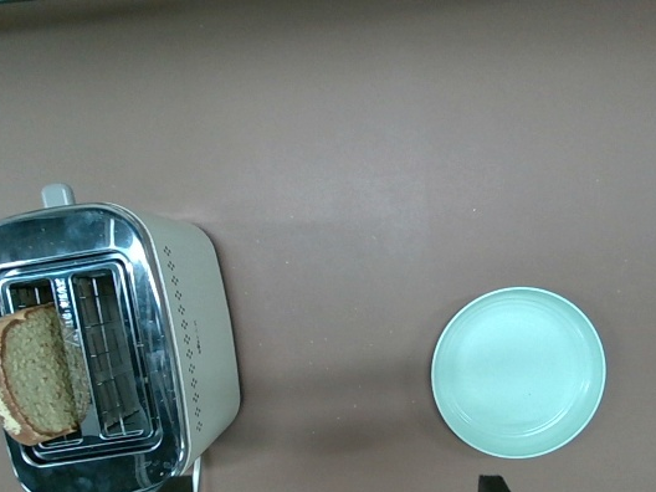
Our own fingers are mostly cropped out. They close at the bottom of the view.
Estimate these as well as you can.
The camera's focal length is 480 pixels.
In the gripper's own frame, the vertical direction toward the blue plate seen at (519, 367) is down.
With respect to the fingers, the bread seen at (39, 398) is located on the left.
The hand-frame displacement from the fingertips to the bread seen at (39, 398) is 24.4 cm left, 2.9 cm down and 20.2 cm forward.
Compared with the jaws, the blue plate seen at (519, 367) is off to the right.
